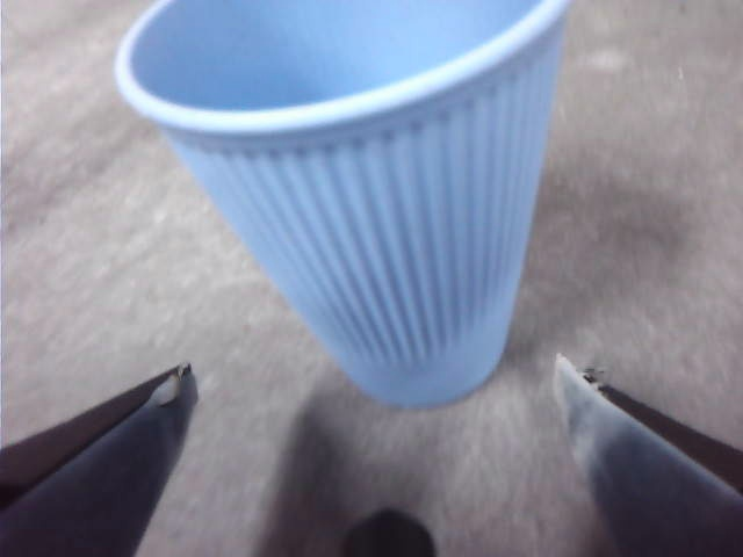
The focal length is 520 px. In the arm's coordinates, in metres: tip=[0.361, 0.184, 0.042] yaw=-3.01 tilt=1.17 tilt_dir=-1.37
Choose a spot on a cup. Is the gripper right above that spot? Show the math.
Cup: pixel (372, 222)
Where the gripper would land: (380, 377)
Error right in the image ≈ 0.008 m
Error up in the image ≈ -0.011 m (measured in the arm's xy plane; from this camera angle, the point appears above the landing spot)
Image right, in the arm's axes = (cos(yaw), sin(yaw)) = (cos(-3.01), sin(-3.01)) = (-0.991, -0.131)
Image up, in the arm's axes = (-sin(yaw), cos(yaw)) = (0.131, -0.991)
Move = error right × image right + error up × image up = 0.008 × (-0.991, -0.131) + (-0.011) × (0.131, -0.991) = (-0.009, 0.010) m
New position = tip + move = (0.361, 0.184) + (-0.009, 0.010) = (0.352, 0.194) m
Distance to move = √((-0.009)² + 0.010²) = 0.013 m
Lined up (within 0.02 m)? 0.013 < 0.02, so yes
